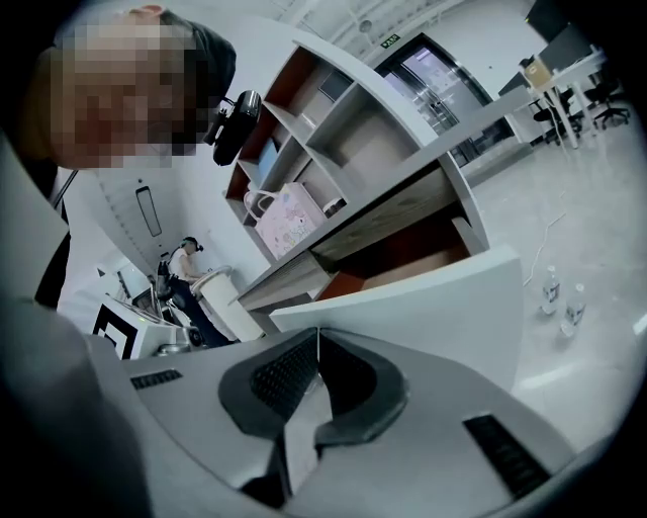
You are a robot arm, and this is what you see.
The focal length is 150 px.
What's the distance from my viewpoint to the spot at pixel (x=251, y=170) in metres? Tell me briefly.
It's 0.654 m away.

Looking at this photo, is the spot at pixel (x=191, y=284) or the spot at pixel (x=263, y=119) farther from where the picture was taken? Tell me briefly.
the spot at pixel (x=191, y=284)

So how far away from us is the spot at pixel (x=367, y=164) in this picture in metres? Tell me briefly.
I'd estimate 0.477 m.

Where along the depth axis is the spot at pixel (x=214, y=225), counting from the camera in metres? Tell me briefly.
It's roughly 1.416 m from the lens.

How much larger is the depth of the spot at pixel (x=326, y=206) than that of the spot at pixel (x=432, y=167) in metres? Tell me briefly.
Estimated 0.421 m.

What distance separates the spot at pixel (x=367, y=164) from the spot at pixel (x=263, y=119) in metres? Tell me briefly.
Best guess: 0.486 m.

